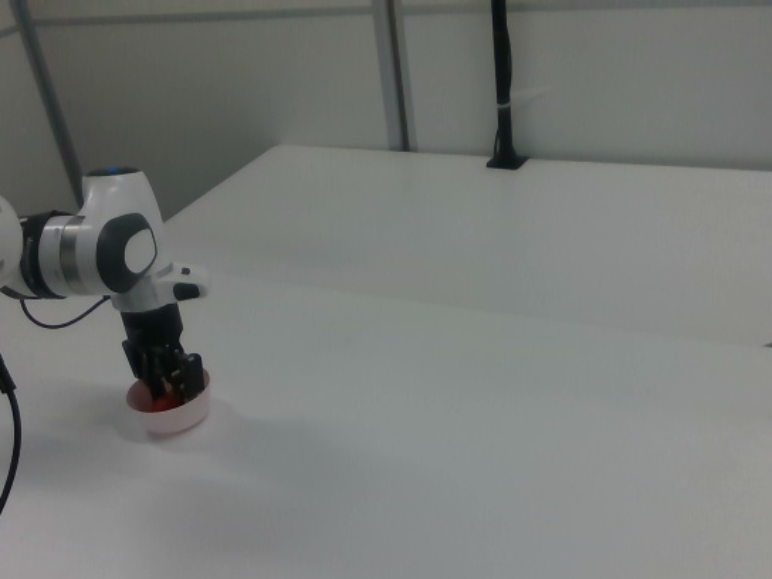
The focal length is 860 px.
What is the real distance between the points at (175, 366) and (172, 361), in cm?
1.9
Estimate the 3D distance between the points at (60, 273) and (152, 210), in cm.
14.9
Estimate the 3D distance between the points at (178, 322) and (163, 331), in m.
0.027
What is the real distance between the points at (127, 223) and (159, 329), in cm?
17.5
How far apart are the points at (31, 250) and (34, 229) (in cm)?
2.8
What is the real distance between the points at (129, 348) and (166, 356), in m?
0.085
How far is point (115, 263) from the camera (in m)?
0.998
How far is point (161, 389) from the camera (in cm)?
125.1
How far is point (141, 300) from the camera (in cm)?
111.2
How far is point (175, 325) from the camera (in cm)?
116.1
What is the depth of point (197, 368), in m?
1.168
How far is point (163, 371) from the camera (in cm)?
117.9
